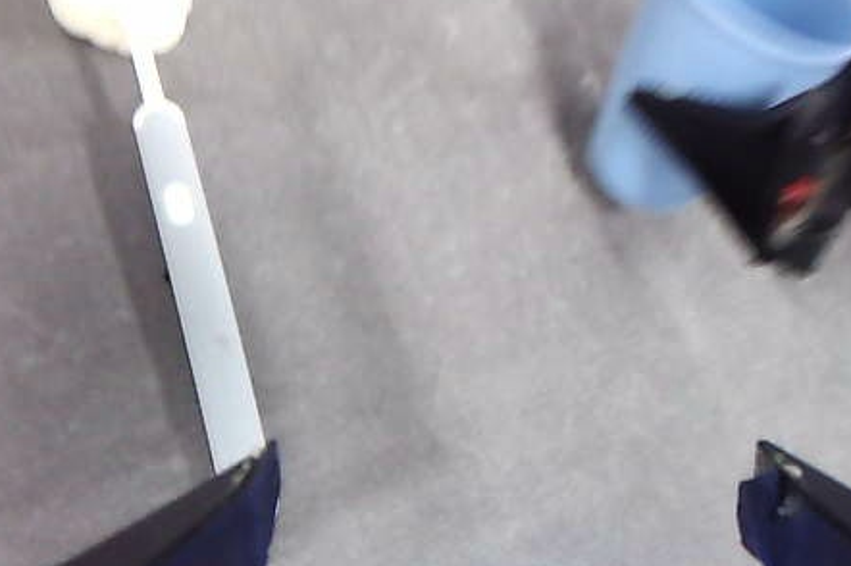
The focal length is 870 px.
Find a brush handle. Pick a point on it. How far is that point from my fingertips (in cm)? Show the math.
Where the fingertips would meet: pixel (522, 507), depth ~ 12.3 cm
Brush handle: pixel (191, 260), depth ~ 32.6 cm
Ahead = object depth - fingertip depth = 32.6 - 12.3 = 20.3 cm
Right of the fingertips ~ -12.1 cm
Down from the fingertips ~ -4.3 cm
Straight-line distance = sqrt(ahead**2 + right**2 + down**2) = sqrt(20.3**2 + (-12.1)**2 + (-4.3)**2) = 24.0 cm
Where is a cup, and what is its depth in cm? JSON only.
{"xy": [732, 25], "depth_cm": 31.4}
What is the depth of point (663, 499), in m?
0.378
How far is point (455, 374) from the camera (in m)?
0.366
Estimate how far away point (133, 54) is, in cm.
34.9
